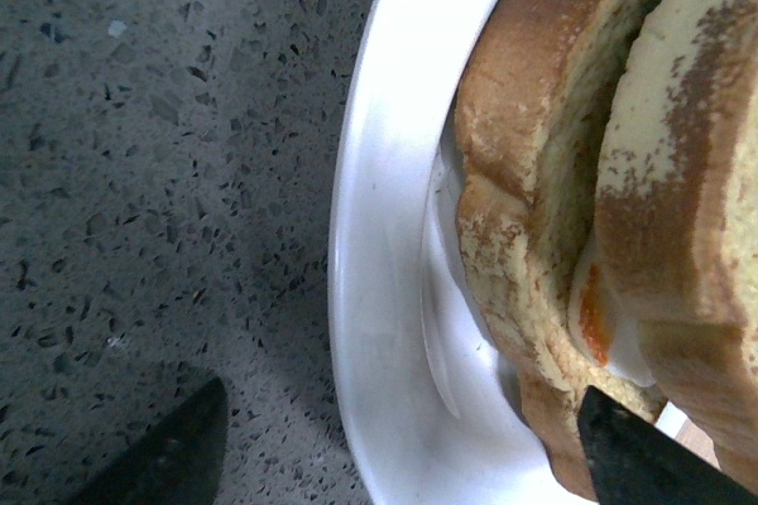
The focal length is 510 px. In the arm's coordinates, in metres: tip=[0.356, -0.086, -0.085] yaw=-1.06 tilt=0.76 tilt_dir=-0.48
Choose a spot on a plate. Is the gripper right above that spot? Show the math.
Plate: pixel (464, 490)
Spot straight below the gripper: (404, 400)
Offset right in the picture ≈ 0.019 m
Offset up in the picture ≈ -0.025 m
Picture right, in the arm's axes = (cos(yaw), sin(yaw)) = (cos(-1.06), sin(-1.06)) = (0.489, -0.872)
Picture up, in the arm's axes = (-sin(yaw), cos(yaw)) = (0.872, 0.489)
Move = offset right × picture right + offset up × picture up = 0.019 × (0.489, -0.872) + (-0.025) × (0.872, 0.489) = (-0.013, -0.029) m
Goal = tip + move = (0.356, -0.086) + (-0.013, -0.029) = (0.343, -0.115) m
Length of the move = √((-0.013)² + (-0.029)²) = 0.032 m
Lined up (within 0.02 m)? 0.032 ≥ 0.02, so no
